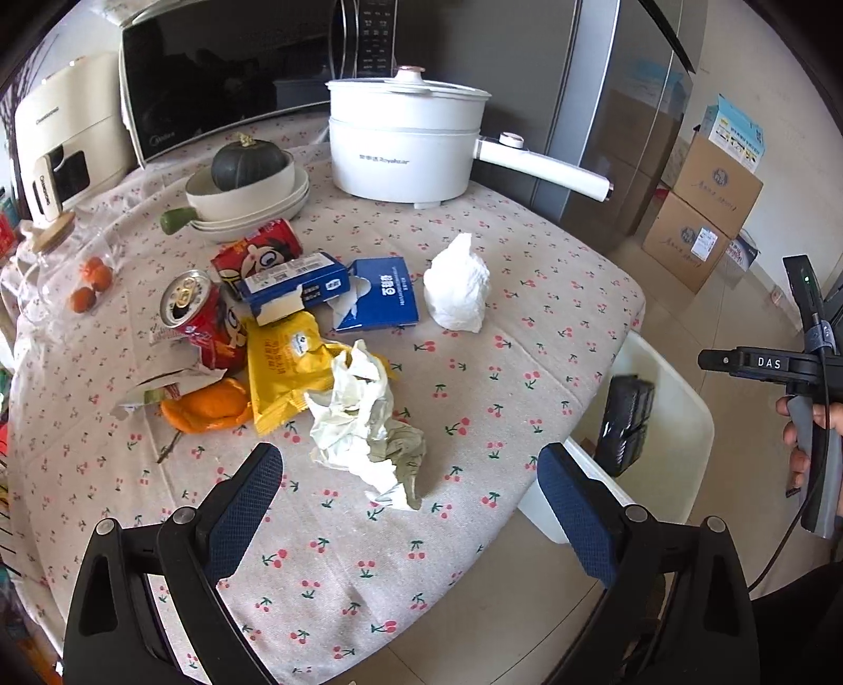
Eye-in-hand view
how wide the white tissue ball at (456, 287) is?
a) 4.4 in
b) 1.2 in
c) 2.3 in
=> c)
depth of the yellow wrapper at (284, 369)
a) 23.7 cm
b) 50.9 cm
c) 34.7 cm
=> a)
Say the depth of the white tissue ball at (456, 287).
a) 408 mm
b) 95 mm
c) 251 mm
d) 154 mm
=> c)
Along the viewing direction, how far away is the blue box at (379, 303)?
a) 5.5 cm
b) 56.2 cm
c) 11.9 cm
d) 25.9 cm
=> d)
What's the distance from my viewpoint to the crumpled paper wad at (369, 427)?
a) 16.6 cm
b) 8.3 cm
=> a)
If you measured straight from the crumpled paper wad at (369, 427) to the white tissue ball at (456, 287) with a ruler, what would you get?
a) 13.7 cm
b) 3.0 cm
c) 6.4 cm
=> a)
